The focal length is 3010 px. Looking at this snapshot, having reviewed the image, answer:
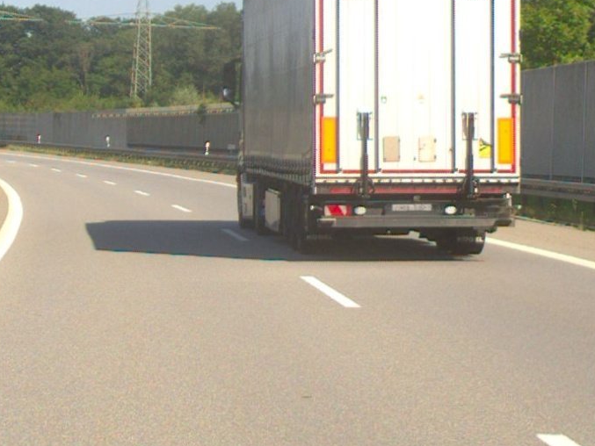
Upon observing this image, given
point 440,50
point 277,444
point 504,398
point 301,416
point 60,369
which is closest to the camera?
point 277,444

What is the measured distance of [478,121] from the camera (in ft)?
117

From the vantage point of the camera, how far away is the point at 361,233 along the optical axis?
3765 cm

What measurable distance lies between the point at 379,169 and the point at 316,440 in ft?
66.8

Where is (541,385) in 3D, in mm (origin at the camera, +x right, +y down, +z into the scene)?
(1535, 1021, 19049)

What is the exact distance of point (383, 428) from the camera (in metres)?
16.3

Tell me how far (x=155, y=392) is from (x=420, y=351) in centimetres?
409

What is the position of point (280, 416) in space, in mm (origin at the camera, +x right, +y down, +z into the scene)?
(-95, 1069, 16748)

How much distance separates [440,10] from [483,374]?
1614 cm

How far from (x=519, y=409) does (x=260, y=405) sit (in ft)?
4.90

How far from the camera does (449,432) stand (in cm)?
1590

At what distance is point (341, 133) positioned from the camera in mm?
36275

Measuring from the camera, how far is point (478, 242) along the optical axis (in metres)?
38.7

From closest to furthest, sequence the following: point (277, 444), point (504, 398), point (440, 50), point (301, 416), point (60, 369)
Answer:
point (277, 444) < point (301, 416) < point (504, 398) < point (60, 369) < point (440, 50)

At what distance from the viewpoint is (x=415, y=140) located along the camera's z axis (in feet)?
117

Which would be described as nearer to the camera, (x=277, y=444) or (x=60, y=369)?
(x=277, y=444)

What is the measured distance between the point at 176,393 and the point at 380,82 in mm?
17764

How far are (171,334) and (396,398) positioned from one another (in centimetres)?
594

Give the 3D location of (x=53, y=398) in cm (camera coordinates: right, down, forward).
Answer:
(-144, 102, 1768)

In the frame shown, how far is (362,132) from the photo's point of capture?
1405 inches

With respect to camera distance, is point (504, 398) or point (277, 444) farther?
point (504, 398)

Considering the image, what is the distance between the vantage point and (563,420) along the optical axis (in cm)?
1656
